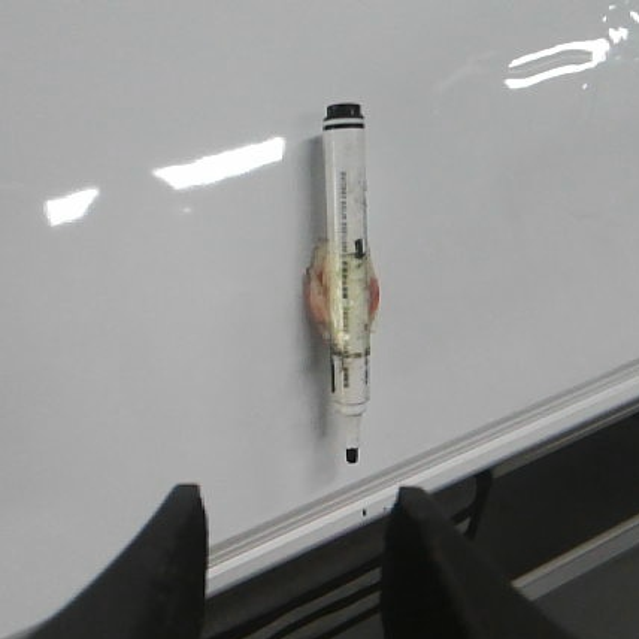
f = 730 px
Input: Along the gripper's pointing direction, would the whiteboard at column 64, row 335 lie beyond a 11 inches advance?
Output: No.
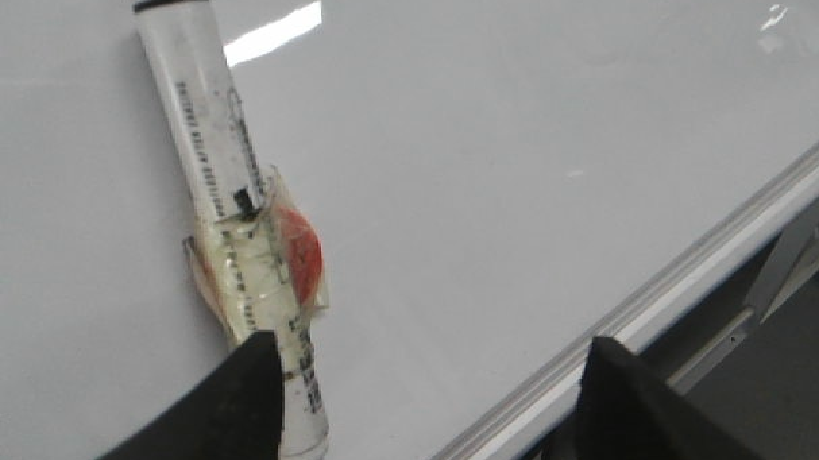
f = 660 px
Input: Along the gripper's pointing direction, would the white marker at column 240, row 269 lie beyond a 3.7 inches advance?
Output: No.
